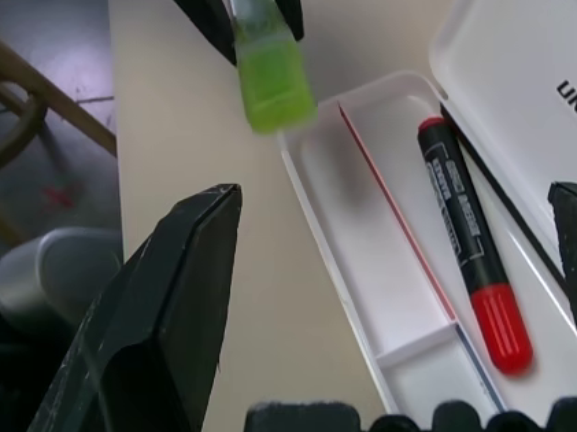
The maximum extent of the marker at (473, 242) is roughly 4.9 in.
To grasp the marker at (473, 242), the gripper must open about 0.7 in.
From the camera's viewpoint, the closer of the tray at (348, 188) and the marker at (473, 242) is the marker.
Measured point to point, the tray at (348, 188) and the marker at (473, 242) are 2.6 in apart.
